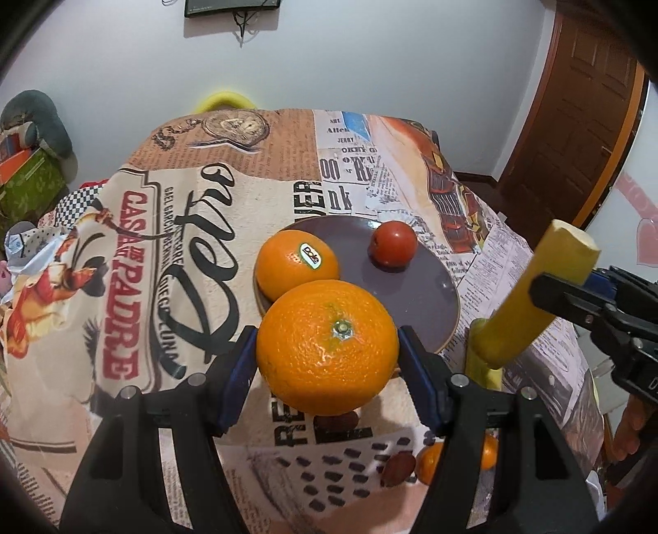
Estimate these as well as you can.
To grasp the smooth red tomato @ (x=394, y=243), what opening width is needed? 4.7cm.
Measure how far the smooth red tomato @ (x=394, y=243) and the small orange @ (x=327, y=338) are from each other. 17.0cm.
